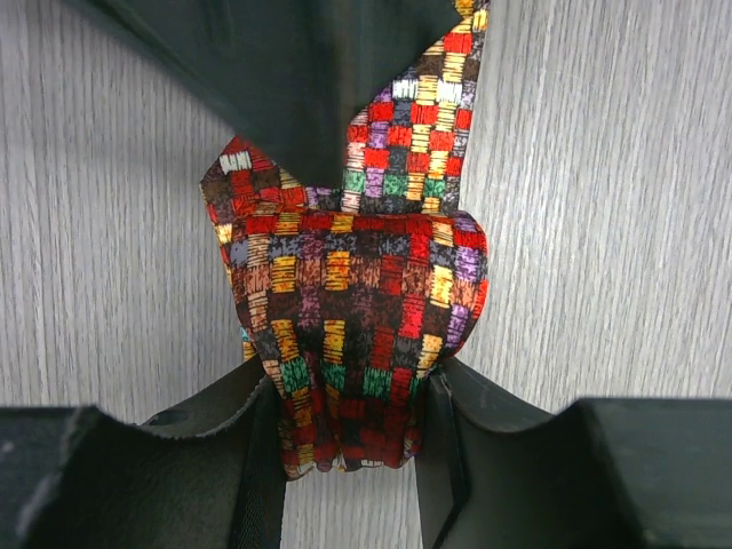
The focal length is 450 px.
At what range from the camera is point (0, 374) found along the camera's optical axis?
0.525ft

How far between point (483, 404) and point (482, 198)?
3.43 inches

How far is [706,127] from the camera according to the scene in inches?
5.81

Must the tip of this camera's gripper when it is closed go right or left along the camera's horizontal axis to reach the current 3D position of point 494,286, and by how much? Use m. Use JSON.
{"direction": "right", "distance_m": 0.047}

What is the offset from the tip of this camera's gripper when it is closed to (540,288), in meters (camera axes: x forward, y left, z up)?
(0.006, -0.063, 0.014)

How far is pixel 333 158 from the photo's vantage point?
9.9cm

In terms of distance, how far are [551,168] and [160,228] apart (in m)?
0.13

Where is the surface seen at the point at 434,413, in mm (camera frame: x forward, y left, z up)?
(75, -11, -23)

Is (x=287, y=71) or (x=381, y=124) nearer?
(x=287, y=71)

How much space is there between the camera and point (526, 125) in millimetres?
147

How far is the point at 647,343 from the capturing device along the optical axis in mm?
159

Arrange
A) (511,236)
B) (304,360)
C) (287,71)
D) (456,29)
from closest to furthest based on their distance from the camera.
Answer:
(287,71) < (304,360) < (456,29) < (511,236)

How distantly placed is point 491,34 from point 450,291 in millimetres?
91

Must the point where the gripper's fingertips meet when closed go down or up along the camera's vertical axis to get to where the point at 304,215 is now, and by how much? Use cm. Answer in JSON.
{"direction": "up", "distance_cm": 3.4}

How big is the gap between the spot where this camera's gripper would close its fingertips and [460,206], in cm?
5.4

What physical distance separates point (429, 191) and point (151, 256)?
97 mm

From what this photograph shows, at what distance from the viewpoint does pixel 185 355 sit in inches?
6.26

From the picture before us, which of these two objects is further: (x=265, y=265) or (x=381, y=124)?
(x=381, y=124)

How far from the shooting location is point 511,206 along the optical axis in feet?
0.50

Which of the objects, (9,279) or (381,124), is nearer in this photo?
(381,124)

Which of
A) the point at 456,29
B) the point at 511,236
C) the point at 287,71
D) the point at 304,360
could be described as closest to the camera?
the point at 287,71

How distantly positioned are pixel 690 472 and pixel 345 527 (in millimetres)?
163

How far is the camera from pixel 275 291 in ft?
0.34

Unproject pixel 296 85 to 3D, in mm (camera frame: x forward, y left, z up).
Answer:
(87, 14, 37)

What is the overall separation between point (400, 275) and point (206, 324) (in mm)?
84

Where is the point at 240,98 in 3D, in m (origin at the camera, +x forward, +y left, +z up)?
(0.088, 0.025, 0.035)

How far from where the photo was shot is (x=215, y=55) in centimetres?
8.3
